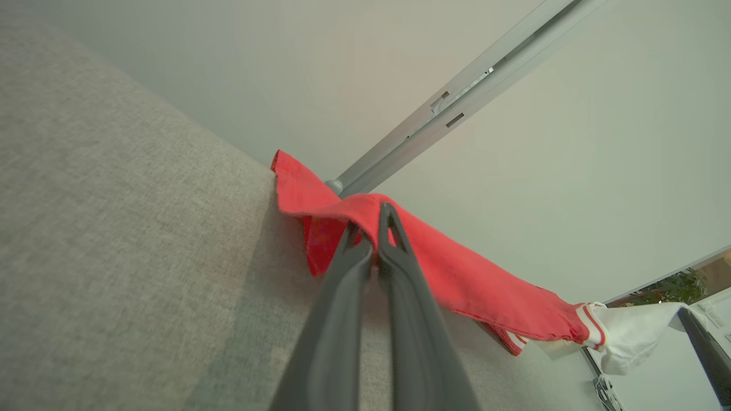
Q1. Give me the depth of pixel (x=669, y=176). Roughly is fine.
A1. Close to 575 millimetres.

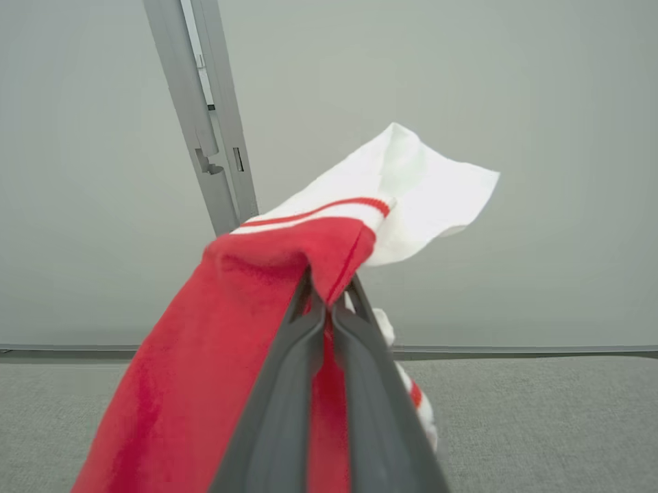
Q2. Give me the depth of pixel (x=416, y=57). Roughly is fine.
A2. Close to 385 millimetres.

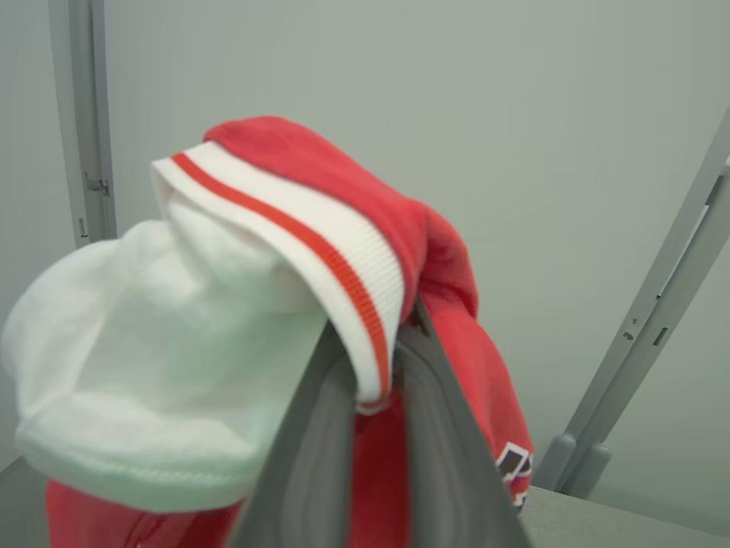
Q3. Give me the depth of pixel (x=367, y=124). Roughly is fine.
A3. Close to 568 millimetres.

